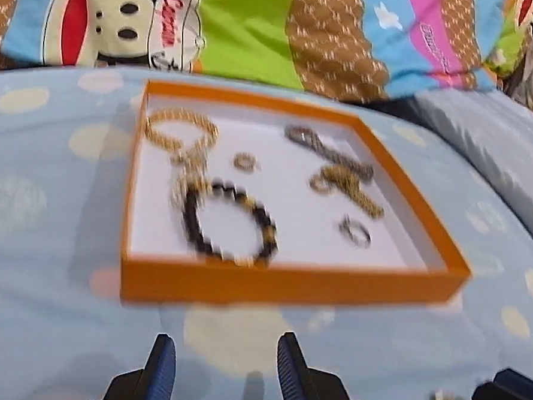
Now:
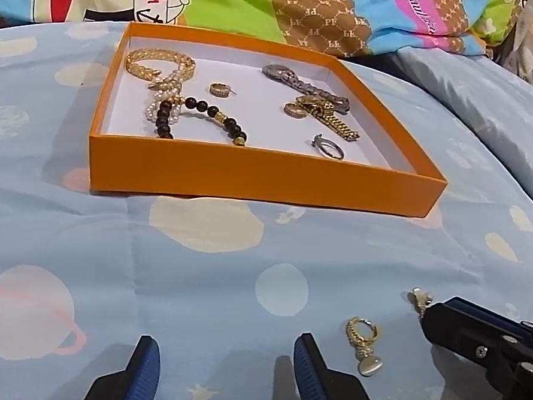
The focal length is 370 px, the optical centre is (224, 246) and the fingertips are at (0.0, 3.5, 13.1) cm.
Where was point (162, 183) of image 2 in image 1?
[196, 297]
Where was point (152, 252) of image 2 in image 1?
[189, 375]
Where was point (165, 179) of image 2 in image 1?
[199, 294]
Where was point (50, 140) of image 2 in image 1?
[71, 231]
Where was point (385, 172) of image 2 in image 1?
[414, 274]
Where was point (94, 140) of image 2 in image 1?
[127, 263]
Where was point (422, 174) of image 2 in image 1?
[447, 264]
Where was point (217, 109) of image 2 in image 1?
[245, 194]
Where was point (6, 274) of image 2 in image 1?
[40, 395]
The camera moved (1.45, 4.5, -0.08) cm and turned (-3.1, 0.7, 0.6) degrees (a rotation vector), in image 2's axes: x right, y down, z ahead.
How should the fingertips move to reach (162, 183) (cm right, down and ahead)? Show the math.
Match in image 1: (196, 297)
Lens distortion: small
Without the rotation = (196, 297) rotated by (3.1, -0.7, -0.6) degrees = (192, 277)
Disparity in y = 277 - 183 = 94 px
Pixels from centre = 277 - 246 = 31 px
Depth = (focal length * move down - pixels from centre * move ahead) / disparity = (370 * 4.5 - 31 * (-0.08)) / 94 = (1665 - (-2.48)) / 94 = 1667.48 / 94 = 17.7 cm
Right of the camera = (x - centre x) * depth / focal length = (162 - 224) * 17.7 / 370 = -3.0 cm
Down from the camera = (y - centre y) * depth / focal length = (183 - 246) * 17.7 / 370 = -3.0 cm
Offset = (right, down, depth) - fingertips = (-3.0, -3.0, 17.7) - (0.0, 3.5, 13.1) = (-3.0, -6.5, 4.6) cm
Between the fingers? no
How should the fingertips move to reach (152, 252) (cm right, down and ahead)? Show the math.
Match in image 1: (189, 375)
Lens distortion: small
Without the rotation = (189, 375) rotated by (3.1, -0.7, -0.6) degrees = (186, 353)
Disparity in y = 353 - 252 = 101 px
Pixels from centre = 353 - 246 = 107 px
Depth = (focal length * move down - pixels from centre * move ahead) / disparity = (370 * 4.5 - 107 * (-0.08)) / 101 = (1665 - (-8.56)) / 101 = 1673.56 / 101 = 16.6 cm
Right of the camera = (x - centre x) * depth / focal length = (152 - 224) * 16.6 / 370 = -3.2 cm
Down from the camera = (y - centre y) * depth / focal length = (252 - 246) * 16.6 / 370 = 0.3 cm
Offset = (right, down, depth) - fingertips = (-3.2, 0.3, 16.6) - (0.0, 3.5, 13.1) = (-3.2, -3.2, 3.5) cm
Between the fingers? no
